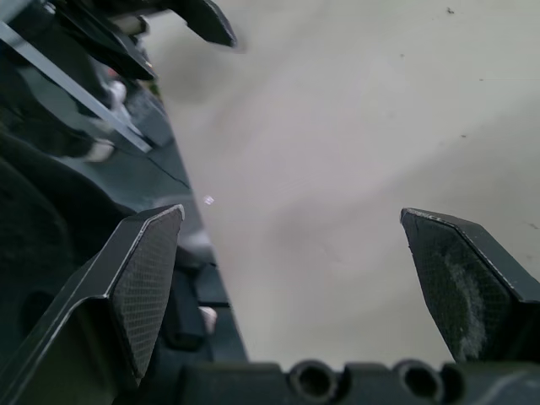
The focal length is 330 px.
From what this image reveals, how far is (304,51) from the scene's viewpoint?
209 millimetres

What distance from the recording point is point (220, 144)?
20.7cm

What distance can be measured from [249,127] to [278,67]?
0.149 ft

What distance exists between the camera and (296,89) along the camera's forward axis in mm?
199

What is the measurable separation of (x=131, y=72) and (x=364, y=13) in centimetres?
16.3

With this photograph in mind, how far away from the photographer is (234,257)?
0.17 meters

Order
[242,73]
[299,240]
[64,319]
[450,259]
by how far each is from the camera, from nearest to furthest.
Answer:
[64,319], [450,259], [299,240], [242,73]

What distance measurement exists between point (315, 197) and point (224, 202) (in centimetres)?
5.3

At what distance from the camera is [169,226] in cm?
9.2

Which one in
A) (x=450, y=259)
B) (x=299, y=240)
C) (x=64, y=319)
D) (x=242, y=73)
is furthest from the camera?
(x=242, y=73)

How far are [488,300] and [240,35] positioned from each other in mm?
230

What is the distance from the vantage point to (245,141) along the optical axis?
0.20m

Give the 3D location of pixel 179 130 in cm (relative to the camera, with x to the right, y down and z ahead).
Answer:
(-6.2, -5.0, 22.6)

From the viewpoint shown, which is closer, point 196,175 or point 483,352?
point 483,352

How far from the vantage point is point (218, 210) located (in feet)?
0.62

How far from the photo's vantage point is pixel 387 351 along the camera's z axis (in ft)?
0.39

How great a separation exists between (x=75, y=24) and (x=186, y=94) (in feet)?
0.26

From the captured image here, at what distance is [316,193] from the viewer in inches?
6.55

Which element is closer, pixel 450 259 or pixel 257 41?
pixel 450 259

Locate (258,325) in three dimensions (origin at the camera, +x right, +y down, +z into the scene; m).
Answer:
(-0.005, 0.057, 0.152)

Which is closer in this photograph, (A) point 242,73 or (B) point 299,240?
(B) point 299,240

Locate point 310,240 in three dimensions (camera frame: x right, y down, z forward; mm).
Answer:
(19, 18, 158)

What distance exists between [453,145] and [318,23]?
0.405 ft
